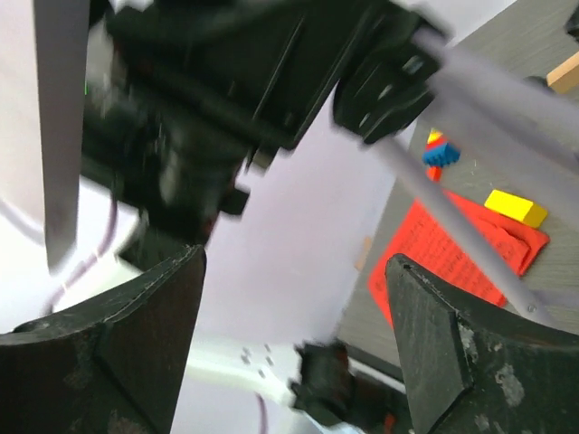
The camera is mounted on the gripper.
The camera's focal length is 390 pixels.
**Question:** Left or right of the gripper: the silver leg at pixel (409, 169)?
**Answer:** right

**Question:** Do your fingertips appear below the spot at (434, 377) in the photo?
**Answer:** no

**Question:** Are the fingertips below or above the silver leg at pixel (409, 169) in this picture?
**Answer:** below

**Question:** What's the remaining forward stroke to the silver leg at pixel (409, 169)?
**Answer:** about 6.0 cm

